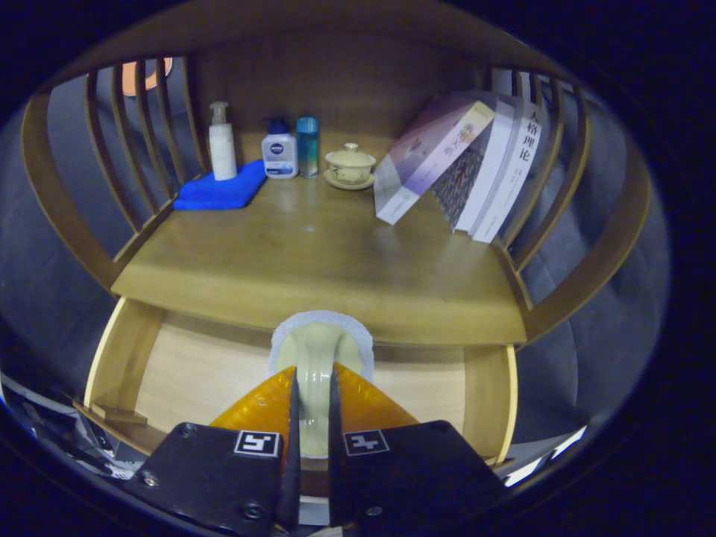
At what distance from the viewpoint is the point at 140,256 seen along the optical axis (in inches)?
8.95

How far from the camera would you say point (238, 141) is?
13.99 inches

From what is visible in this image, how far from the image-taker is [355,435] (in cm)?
6.2

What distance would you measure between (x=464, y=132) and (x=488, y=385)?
350 mm

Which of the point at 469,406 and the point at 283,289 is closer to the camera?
the point at 283,289

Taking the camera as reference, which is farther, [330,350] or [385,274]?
[385,274]

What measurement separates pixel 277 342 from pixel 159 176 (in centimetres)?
35.1

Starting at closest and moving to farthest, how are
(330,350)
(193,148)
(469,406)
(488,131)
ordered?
1. (330,350)
2. (488,131)
3. (469,406)
4. (193,148)

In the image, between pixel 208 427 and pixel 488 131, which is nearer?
pixel 208 427

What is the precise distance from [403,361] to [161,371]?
35.9cm

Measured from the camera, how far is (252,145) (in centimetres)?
36.8

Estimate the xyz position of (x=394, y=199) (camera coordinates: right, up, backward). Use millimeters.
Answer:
(51, 102, -300)

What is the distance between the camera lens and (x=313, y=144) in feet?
1.162

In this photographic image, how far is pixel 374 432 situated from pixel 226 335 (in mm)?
309

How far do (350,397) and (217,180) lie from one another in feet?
1.430

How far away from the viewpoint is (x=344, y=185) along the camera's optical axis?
374mm

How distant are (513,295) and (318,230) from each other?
0.278 metres

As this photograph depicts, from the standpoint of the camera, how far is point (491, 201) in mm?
279

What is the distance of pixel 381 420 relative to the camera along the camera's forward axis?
7.7cm

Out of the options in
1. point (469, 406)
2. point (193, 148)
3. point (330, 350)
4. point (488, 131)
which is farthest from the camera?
point (193, 148)

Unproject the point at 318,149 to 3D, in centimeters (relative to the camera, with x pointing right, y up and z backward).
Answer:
(-6.2, 24.4, -37.5)

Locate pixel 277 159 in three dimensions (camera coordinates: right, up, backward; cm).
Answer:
(-13.1, 22.0, -36.0)

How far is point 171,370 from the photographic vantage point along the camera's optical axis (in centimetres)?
23.7
